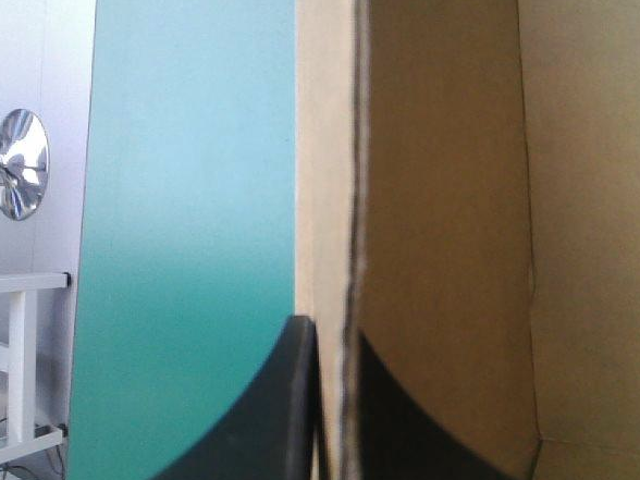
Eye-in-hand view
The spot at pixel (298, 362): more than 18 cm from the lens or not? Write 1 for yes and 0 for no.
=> 0
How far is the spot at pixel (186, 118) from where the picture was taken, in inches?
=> ~16.0 in.
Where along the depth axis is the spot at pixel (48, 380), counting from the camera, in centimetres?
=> ~166.0 cm.
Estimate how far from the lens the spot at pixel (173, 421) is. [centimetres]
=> ~42.3 cm.
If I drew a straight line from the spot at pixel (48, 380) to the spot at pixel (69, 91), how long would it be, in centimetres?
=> ~86.7 cm.
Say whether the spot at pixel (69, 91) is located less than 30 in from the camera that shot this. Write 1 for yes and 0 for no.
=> 0
